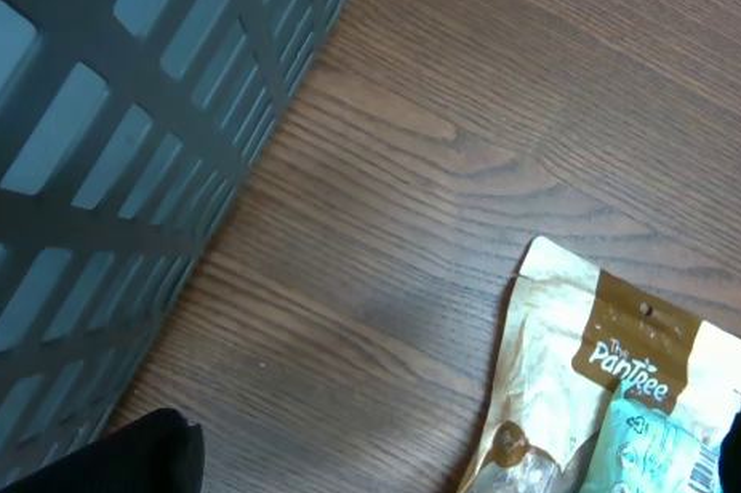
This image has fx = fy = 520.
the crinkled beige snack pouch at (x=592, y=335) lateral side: right
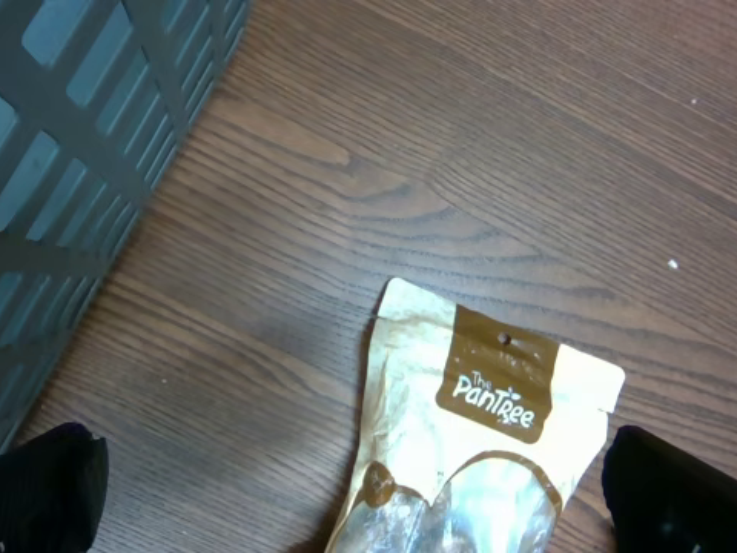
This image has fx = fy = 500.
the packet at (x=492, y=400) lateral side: right
